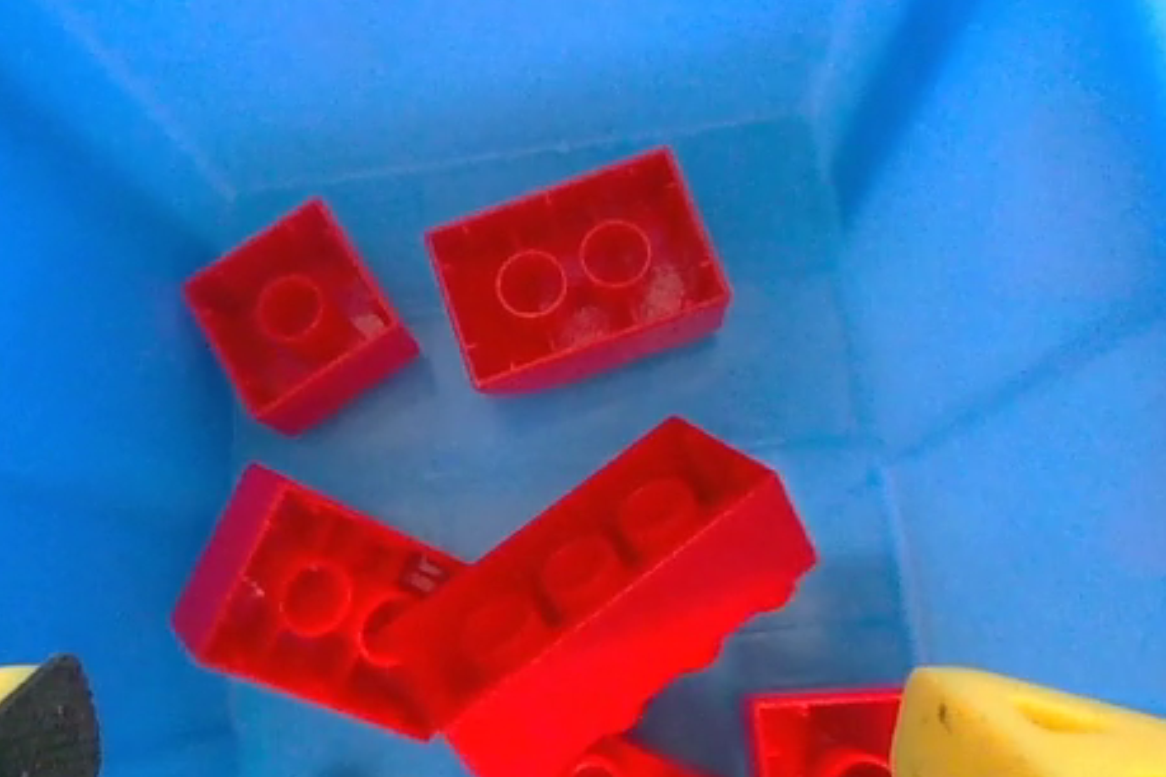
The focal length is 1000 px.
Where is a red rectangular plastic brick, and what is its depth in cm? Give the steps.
Pixel: (580, 278)
Opposite edges: (452, 324), (705, 233)
Size in the image = sqrt((705 - 452)^2 + (324 - 233)^2) = 269 px
Real size: about 4.7 cm
Depth = focal length * real size / size in the image = 1000 * 4.7 / 269 = 17.5 cm
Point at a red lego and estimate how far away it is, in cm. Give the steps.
Pixel: (303, 333)
Opposite edges: (244, 242), (346, 399)
Size in the image = sqrt((346 - 244)^2 + (399 - 242)^2) = 187 px
Real size: about 3.5 cm
Depth = focal length * real size / size in the image = 1000 * 3.5 / 187 = 18.7 cm
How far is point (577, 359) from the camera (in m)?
0.176
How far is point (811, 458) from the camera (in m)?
0.184
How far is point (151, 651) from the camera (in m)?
0.162
